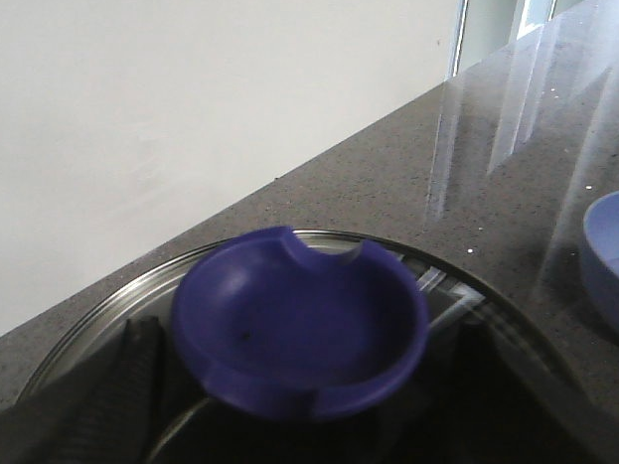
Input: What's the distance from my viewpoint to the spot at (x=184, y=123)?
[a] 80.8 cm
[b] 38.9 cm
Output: b
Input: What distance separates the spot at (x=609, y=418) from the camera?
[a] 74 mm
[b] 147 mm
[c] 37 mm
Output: a
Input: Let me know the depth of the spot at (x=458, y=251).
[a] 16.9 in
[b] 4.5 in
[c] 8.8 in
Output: a
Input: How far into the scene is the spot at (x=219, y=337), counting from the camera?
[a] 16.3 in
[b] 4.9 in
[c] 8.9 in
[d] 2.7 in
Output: b
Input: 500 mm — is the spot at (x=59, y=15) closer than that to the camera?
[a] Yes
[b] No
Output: a
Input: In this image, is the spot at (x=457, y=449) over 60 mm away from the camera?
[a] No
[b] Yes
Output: b
